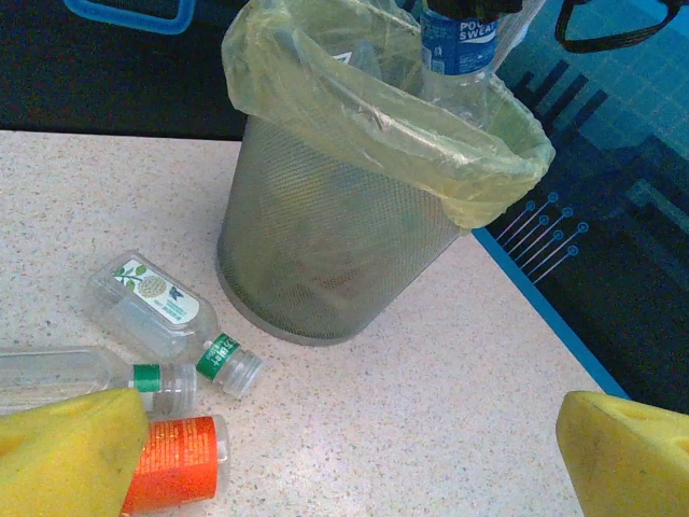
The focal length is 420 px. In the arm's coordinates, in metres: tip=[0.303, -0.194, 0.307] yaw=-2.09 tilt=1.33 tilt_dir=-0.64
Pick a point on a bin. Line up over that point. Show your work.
Bin: at (323, 259)
Going straight down, the gripper lands: below the picture
Offset right in the picture ~ 0.047 m
Offset up in the picture ~ 0.217 m
Picture right, in the arm's axes = (cos(yaw), sin(yaw)) = (cos(-2.09), sin(-2.09)) = (-0.496, -0.868)
Picture up, in the arm's axes = (-sin(yaw), cos(yaw)) = (0.868, -0.496)
Move = offset right * picture right + offset up * picture up = 0.047 * (-0.496, -0.868) + 0.217 * (0.868, -0.496) = (0.165, -0.148) m
Target = tip + move = (0.303, -0.194) + (0.165, -0.148) = (0.468, -0.342) m
Distance to move = sqrt(0.165**2 + (-0.148)**2) = 0.222 m
Lined up before the move (within 0.02 m)? 0.222 >= 0.02, so no
